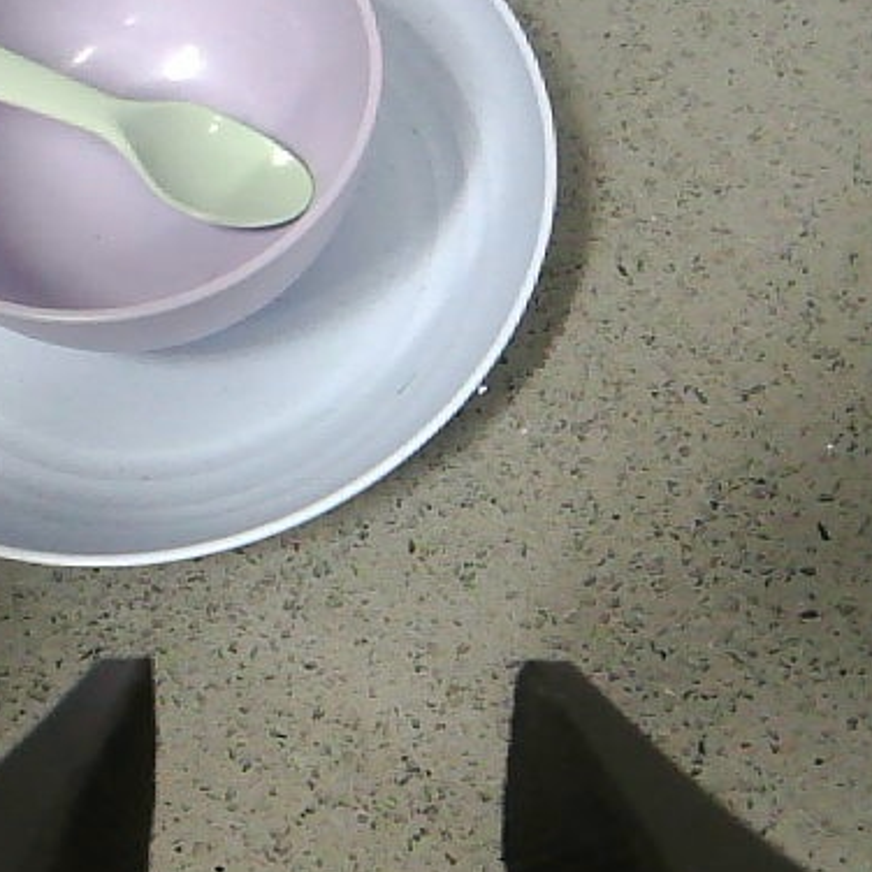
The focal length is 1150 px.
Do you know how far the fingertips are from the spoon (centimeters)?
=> Roughly 24.0 cm
